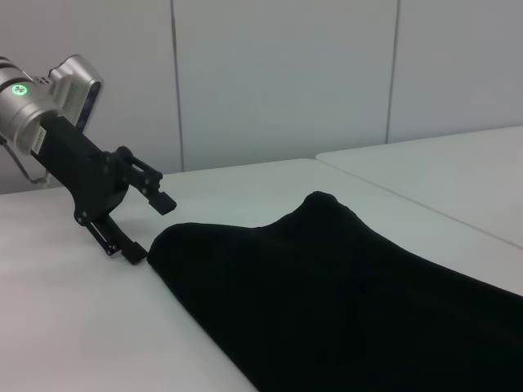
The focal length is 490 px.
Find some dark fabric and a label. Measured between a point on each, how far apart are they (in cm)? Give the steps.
Dark fabric: pixel (315, 304), depth ≈ 40.0 cm
Label: pixel (38, 140), depth ≈ 47.2 cm
Gap across the image ≈ 29.0 cm
Depth gap = 47.2 - 40.0 = 7.2 cm
Straight-line distance = √(gap across the image² + depth gap²) = √(29.0² + 7.2²) = 29.9 cm
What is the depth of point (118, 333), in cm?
36.9
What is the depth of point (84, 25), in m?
0.726
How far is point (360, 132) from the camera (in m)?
0.937
